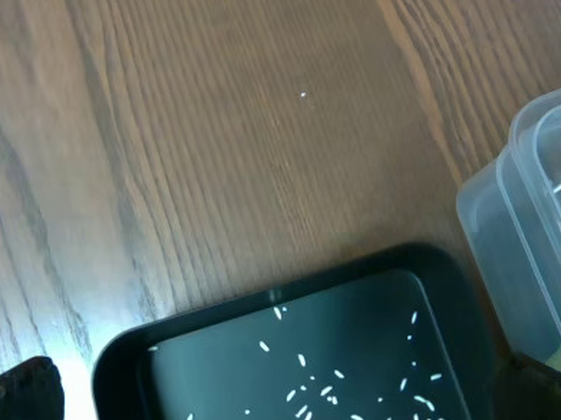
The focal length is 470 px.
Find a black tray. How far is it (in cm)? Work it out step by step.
Pixel: (188, 366)
Edge pixels: (97, 361), (495, 357)
Span in pixels = √((495 - 97)² + (361 - 357)²) = 398 px
True span ≈ 20.4 cm
Depth = focal length · true span / span in pixels = 470 · 20.4 / 398 = 24.1 cm
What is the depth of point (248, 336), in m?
0.26
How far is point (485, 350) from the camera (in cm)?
23.8
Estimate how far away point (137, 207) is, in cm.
27.6
